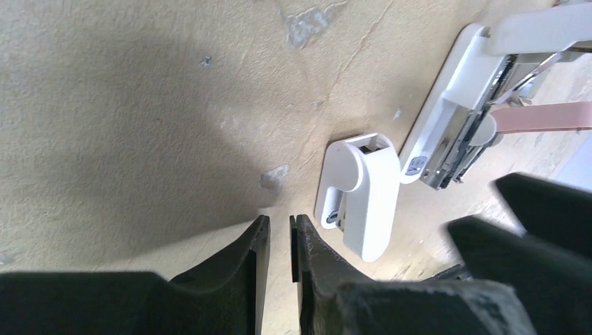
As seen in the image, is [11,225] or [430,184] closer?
[11,225]

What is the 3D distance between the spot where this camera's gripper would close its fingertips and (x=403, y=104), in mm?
97

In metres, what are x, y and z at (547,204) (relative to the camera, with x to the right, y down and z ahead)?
(0.107, 0.015, 0.128)

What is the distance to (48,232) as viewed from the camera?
98 mm

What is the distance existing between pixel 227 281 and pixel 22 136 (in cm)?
6.9

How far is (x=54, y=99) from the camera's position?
0.08 meters

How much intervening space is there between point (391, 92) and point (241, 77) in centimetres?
9.0

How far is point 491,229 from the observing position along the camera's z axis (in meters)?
0.10

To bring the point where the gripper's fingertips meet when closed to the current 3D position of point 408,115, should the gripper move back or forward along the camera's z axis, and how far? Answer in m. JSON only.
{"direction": "forward", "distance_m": 0.037}

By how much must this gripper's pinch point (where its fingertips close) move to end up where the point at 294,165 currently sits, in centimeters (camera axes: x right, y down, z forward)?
(0.5, -2.8, 0.1)

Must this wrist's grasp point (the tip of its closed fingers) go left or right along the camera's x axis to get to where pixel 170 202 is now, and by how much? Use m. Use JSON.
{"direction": "left", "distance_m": 0.044}

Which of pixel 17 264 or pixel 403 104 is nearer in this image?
pixel 17 264

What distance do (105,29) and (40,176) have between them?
0.157ft

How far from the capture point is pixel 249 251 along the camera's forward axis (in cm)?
9.4

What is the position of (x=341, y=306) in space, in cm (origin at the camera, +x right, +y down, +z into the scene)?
(0.5, 1.7, 3.7)

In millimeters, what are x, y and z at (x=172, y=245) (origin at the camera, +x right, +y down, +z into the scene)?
(-56, 33, 131)

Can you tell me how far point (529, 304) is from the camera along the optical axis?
0.292 feet

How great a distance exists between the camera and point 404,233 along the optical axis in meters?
0.29

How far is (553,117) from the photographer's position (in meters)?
0.19

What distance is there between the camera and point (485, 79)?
162mm

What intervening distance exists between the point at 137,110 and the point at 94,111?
0.037ft

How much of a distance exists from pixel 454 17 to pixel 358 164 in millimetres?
100

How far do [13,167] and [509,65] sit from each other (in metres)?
0.21

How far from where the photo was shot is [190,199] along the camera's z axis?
0.405ft

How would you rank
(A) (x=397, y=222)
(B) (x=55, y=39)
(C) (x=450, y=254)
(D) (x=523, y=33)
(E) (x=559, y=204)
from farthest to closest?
(C) (x=450, y=254) > (A) (x=397, y=222) > (D) (x=523, y=33) > (E) (x=559, y=204) > (B) (x=55, y=39)

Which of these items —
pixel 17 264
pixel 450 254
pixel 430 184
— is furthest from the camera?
pixel 450 254

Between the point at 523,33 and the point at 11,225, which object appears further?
the point at 523,33
